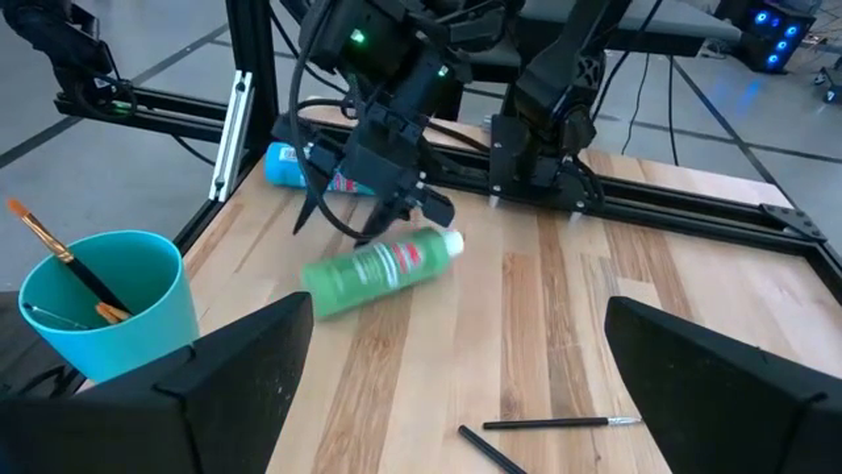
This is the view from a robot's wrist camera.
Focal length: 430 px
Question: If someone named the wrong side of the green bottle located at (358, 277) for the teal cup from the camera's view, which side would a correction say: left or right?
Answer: left

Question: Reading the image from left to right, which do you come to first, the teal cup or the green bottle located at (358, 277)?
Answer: the teal cup

